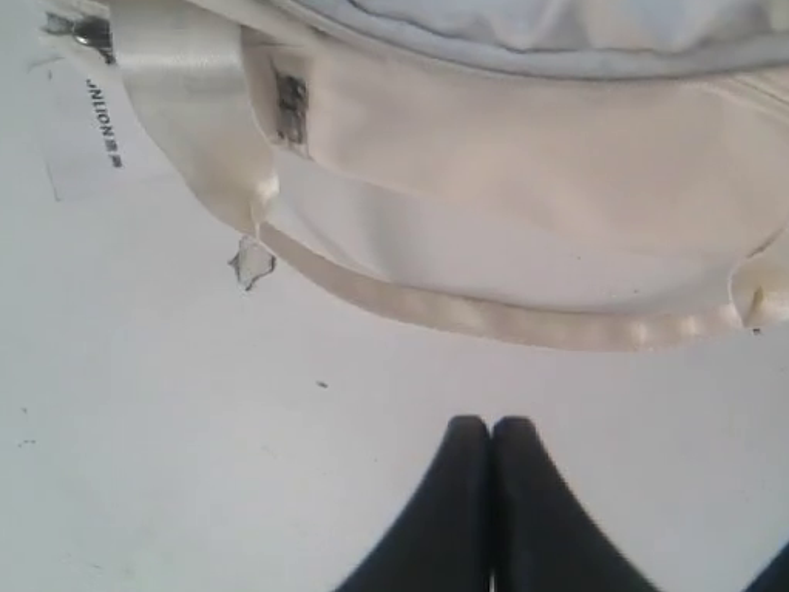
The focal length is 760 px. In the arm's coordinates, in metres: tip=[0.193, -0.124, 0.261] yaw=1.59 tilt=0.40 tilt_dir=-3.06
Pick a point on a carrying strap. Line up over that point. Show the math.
Carrying strap: at (497, 319)
Where the gripper would land: (495, 356)
Offset right in the image ≈ 0.000 m
Offset up in the image ≈ 0.018 m
Image right, in the arm's axes = (cos(yaw), sin(yaw)) = (cos(1.59), sin(1.59)) = (-0.019, 1.000)
Image up, in the arm's axes = (-sin(yaw), cos(yaw)) = (-1.000, -0.019)
Move = offset right × image right + offset up × image up = 0.000 × (-0.019, 1.000) + 0.018 × (-1.000, -0.019) = (-0.018, 0.000) m
Target = tip + move = (0.193, -0.124) + (-0.018, 0.000) = (0.175, -0.124) m
Length of the move = √((-0.018)² + 0.000²) = 0.018 m
Lined up before moving (within 0.02 m)? 0.018 < 0.02, so yes
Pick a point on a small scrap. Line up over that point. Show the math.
Small scrap: at (252, 263)
Where the gripper would land: (495, 356)
Offset right in the image ≈ -0.119 m
Offset up in the image ≈ 0.044 m
Image right, in the arm's axes = (cos(yaw), sin(yaw)) = (cos(1.59), sin(1.59)) = (-0.019, 1.000)
Image up, in the arm's axes = (-sin(yaw), cos(yaw)) = (-1.000, -0.019)
Move = offset right × image right + offset up × image up = -0.119 × (-0.019, 1.000) + 0.044 × (-1.000, -0.019) = (-0.042, -0.120) m
Target = tip + move = (0.193, -0.124) + (-0.042, -0.120) = (0.151, -0.244) m
Length of the move = √((-0.042)² + (-0.120)²) = 0.127 m
Lined up before moving (within 0.02 m)? 0.127 ≥ 0.02, so no
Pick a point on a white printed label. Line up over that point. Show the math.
White printed label: at (94, 129)
Where the gripper would land: (495, 356)
Offset right in the image ≈ -0.199 m
Offset up in the image ≈ 0.111 m
Image right, in the arm's axes = (cos(yaw), sin(yaw)) = (cos(1.59), sin(1.59)) = (-0.019, 1.000)
Image up, in the arm's axes = (-sin(yaw), cos(yaw)) = (-1.000, -0.019)
Move = offset right × image right + offset up × image up = -0.199 × (-0.019, 1.000) + 0.111 × (-1.000, -0.019) = (-0.107, -0.201) m
Target = tip + move = (0.193, -0.124) + (-0.107, -0.201) = (0.086, -0.325) m
Length of the move = √((-0.107)² + (-0.201)²) = 0.228 m
Lined up before moving (within 0.02 m)? 0.228 ≥ 0.02, so no
